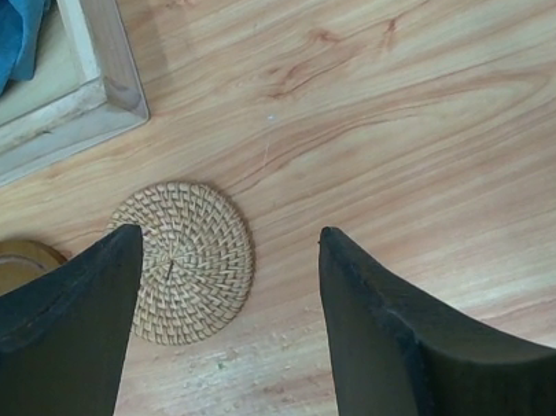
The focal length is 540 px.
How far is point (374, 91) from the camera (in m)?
0.309
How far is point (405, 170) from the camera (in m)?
0.299
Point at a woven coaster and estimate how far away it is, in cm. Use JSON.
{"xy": [195, 283], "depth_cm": 31.9}
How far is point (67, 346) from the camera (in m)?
0.089
